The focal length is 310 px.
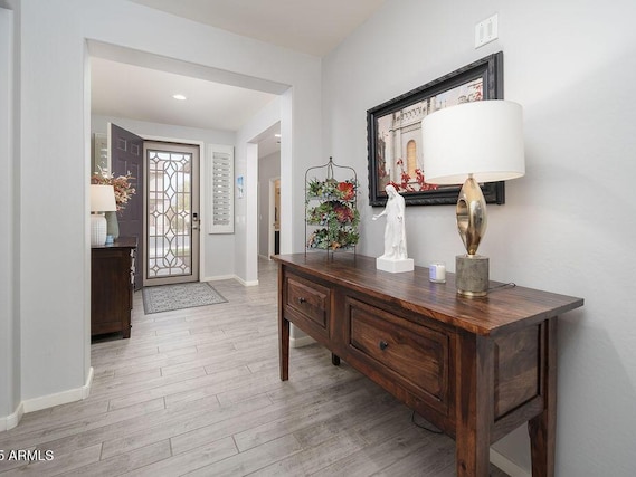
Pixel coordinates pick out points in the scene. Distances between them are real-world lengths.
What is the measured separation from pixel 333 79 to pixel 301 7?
63 centimetres

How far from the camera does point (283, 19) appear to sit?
232 centimetres

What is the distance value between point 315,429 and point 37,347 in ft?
5.71

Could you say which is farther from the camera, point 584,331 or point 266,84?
point 266,84

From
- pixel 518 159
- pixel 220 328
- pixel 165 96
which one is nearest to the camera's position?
pixel 518 159

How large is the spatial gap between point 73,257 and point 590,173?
2732 millimetres

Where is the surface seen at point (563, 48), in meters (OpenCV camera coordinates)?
(0.97, -0.75, 1.18)

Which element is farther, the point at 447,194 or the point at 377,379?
the point at 447,194

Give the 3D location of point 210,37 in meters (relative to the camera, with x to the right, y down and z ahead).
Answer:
(-0.82, -1.55, 2.41)

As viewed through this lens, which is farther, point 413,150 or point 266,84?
point 266,84

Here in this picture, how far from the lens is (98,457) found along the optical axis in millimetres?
1537

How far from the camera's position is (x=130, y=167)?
15.1 ft

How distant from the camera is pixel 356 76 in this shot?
242cm

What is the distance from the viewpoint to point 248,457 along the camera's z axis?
1.51 meters

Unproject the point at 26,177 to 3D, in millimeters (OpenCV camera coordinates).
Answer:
(-1708, -361, 1878)

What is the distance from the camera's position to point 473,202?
1.10 metres

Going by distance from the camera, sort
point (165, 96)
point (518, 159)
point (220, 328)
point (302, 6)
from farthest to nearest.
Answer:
point (165, 96) → point (220, 328) → point (302, 6) → point (518, 159)

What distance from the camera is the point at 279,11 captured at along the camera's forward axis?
7.30 ft

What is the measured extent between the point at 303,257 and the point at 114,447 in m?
1.44

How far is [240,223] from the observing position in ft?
18.2

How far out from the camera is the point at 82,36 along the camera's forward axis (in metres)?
1.99

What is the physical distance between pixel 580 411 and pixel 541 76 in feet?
4.41

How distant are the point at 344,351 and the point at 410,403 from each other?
41cm
